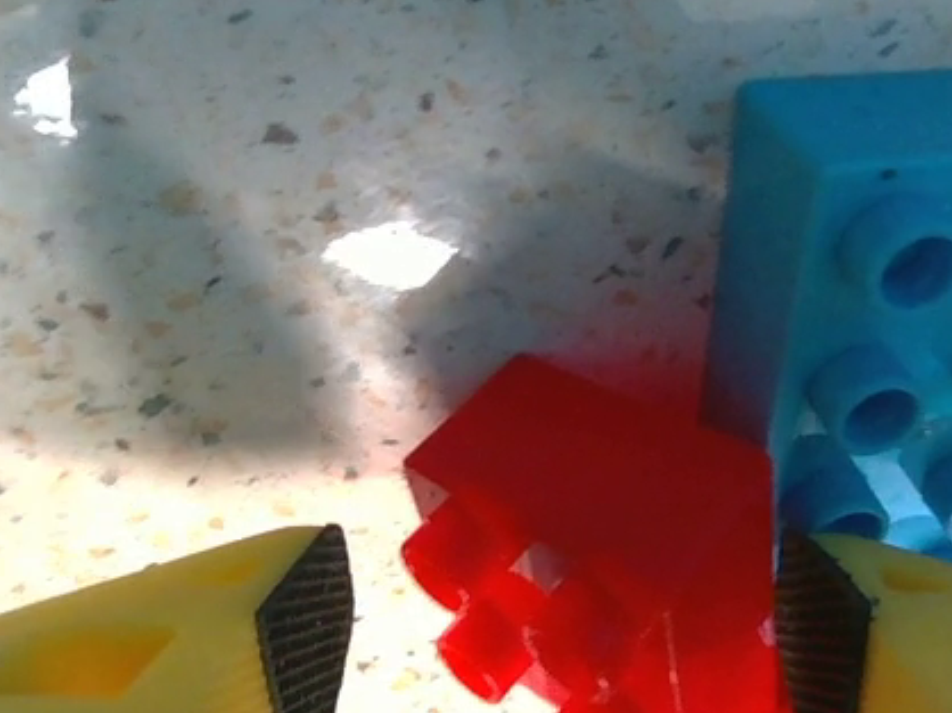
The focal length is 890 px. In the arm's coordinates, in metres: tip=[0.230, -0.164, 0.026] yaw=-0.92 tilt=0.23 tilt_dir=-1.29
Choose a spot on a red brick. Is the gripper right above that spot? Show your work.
Red brick: at (620, 568)
Where the gripper would land: (563, 572)
Offset right in the image ~ 0.003 m
Offset up in the image ~ 0.013 m
Image right, in the arm's axes = (cos(yaw), sin(yaw)) = (cos(-0.92), sin(-0.92)) = (0.606, -0.796)
Image up, in the arm's axes = (-sin(yaw), cos(yaw)) = (0.796, 0.606)
Move = offset right * image right + offset up * image up = 0.003 * (0.606, -0.796) + 0.013 * (0.796, 0.606) = (0.012, 0.005) m
Target = tip + move = (0.230, -0.164) + (0.012, 0.005) = (0.242, -0.159) m
Length of the move = sqrt(0.012**2 + 0.005**2) = 0.013 m
Lined up (within 0.02 m)? 0.013 < 0.02, so yes
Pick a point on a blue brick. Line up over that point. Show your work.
Blue brick: at (916, 294)
Where the gripper would land: (563, 572)
Offset right in the image ~ 0.030 m
Offset up in the image ~ 0.033 m
Image right, in the arm's axes = (cos(yaw), sin(yaw)) = (cos(-0.92), sin(-0.92)) = (0.606, -0.796)
Image up, in the arm's axes = (-sin(yaw), cos(yaw)) = (0.796, 0.606)
Move = offset right * image right + offset up * image up = 0.030 * (0.606, -0.796) + 0.033 * (0.796, 0.606) = (0.044, -0.004) m
Target = tip + move = (0.230, -0.164) + (0.044, -0.004) = (0.274, -0.168) m
Length of the move = sqrt(0.044**2 + (-0.004)**2) = 0.044 m
Already lined up (within 0.02 m)? 0.044 >= 0.02, so no
